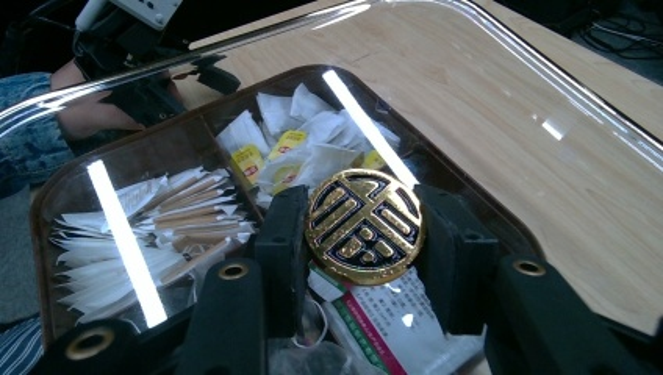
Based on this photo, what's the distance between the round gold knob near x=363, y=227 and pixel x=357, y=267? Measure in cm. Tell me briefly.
Best guess: 1.1 centimeters.
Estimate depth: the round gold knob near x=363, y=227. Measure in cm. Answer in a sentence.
The round gold knob near x=363, y=227 sits about 8.8 centimeters away.
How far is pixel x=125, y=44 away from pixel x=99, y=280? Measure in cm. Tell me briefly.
Approximately 17.6 centimeters.
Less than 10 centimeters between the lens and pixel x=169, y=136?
nope
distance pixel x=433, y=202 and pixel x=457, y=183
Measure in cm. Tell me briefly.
Straight line: 15.4 centimeters.
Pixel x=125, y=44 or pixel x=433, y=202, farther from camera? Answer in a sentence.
Pixel x=125, y=44 is farther.
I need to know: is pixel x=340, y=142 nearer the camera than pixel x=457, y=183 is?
nope
